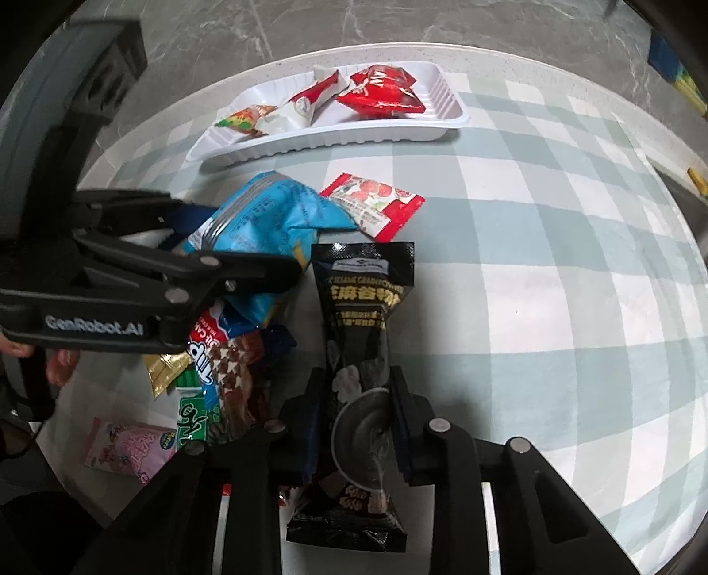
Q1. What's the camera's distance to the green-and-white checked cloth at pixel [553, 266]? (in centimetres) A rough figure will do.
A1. 14 centimetres

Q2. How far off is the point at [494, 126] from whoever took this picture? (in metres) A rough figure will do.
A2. 0.20 metres

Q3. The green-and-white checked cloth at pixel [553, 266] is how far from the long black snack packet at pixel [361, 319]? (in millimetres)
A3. 129 millimetres

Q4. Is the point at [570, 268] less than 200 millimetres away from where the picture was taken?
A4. yep

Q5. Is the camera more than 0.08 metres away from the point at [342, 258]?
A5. yep

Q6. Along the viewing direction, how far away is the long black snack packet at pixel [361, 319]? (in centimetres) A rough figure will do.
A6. 12 centimetres

